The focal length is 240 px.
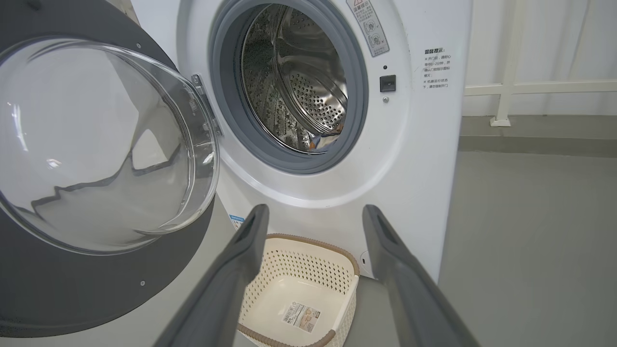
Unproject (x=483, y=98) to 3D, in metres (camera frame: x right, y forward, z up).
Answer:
(0.724, 0.948, 0.305)

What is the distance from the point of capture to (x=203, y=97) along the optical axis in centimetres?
51.5

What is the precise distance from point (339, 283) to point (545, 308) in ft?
1.348

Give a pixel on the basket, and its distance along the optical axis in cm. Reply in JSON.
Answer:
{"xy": [299, 269], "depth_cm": 61.8}

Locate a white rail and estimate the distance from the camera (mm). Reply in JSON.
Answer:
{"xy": [502, 86], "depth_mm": 862}

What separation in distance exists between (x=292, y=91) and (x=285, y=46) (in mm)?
130

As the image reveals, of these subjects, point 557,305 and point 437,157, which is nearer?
point 437,157

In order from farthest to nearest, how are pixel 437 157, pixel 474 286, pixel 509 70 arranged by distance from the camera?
pixel 509 70 → pixel 474 286 → pixel 437 157

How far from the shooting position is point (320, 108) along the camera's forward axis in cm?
75.5

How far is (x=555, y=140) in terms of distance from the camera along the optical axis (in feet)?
2.609

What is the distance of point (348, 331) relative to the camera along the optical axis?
0.490 meters

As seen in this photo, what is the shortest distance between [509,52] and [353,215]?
2.838 feet

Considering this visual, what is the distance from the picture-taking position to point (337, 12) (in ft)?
1.043

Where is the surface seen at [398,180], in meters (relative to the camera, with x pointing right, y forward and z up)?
(0.152, 0.391, -0.013)

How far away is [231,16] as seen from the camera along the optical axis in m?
0.389

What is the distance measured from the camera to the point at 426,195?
15.03 inches

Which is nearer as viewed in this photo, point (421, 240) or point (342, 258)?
point (421, 240)

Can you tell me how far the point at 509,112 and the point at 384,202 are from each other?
0.949 m

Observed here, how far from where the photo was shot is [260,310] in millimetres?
570
